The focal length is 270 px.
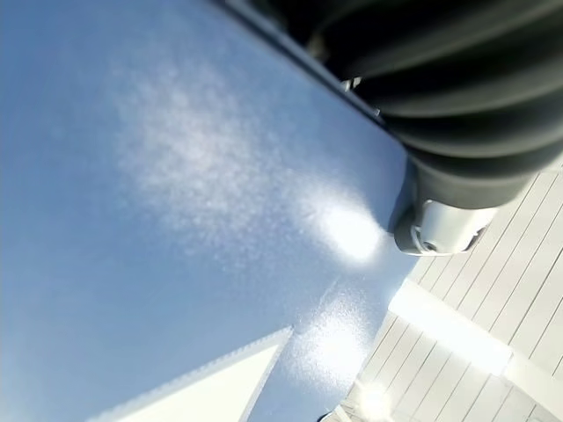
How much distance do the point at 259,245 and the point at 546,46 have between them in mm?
68

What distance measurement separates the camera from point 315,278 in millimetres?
118

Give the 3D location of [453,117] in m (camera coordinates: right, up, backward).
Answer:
(0.045, 0.029, -0.075)

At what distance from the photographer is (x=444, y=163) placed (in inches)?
3.48

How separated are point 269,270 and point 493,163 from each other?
2.90 inches

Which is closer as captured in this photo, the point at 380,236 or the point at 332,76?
the point at 332,76

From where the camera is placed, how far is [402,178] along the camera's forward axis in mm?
102

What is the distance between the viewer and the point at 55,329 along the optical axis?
6.5cm

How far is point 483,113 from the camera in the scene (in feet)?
0.23

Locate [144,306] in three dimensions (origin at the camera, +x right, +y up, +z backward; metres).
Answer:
(-0.032, -0.019, -0.063)

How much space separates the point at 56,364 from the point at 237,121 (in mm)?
77

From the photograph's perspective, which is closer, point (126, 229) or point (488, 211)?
point (126, 229)

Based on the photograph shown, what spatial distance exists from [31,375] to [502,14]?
12.4 centimetres

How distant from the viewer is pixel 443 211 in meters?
0.11

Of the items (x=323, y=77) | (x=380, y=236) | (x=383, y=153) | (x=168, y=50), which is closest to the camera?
(x=168, y=50)

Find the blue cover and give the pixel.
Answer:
(159, 221)

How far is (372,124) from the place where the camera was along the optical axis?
0.08 m

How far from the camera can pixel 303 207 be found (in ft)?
0.26
